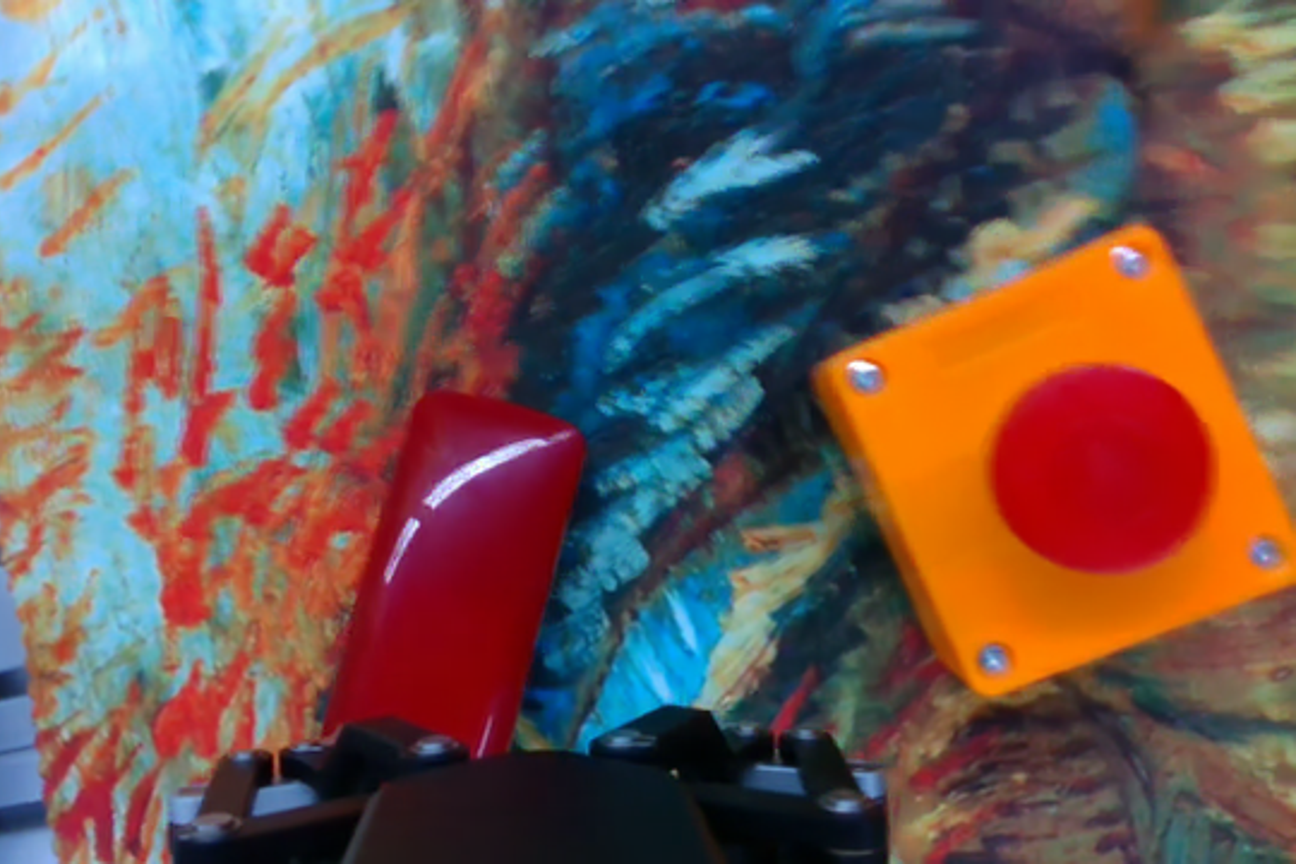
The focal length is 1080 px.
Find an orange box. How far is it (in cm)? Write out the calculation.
Pixel: (1042, 589)
Opposite edges: (983, 295), (1134, 641)
Size in pixels = sqrt((1134 - 983)^2 + (641 - 295)^2) = 378 px
Actual size: about 7.8 cm
Depth = focal length * actual size / size in pixels = 1080 * 7.8 / 378 = 22.3 cm
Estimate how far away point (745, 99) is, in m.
0.296
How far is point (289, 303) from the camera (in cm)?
31.4
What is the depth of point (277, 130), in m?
0.313
